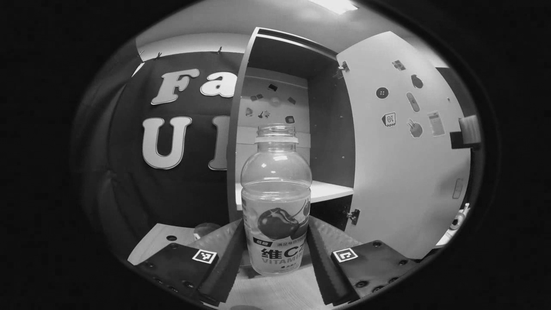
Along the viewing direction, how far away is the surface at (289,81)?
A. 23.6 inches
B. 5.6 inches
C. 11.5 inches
A
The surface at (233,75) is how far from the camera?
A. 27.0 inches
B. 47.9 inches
A
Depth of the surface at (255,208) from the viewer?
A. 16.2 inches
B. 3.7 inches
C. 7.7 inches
B
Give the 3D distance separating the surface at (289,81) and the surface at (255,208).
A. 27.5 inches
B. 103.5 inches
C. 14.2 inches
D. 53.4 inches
A
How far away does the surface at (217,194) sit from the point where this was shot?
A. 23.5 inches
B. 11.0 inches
A
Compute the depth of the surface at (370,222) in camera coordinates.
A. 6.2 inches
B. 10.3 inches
B
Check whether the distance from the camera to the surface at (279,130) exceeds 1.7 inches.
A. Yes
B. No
A
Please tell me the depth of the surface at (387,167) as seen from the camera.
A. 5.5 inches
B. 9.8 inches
B
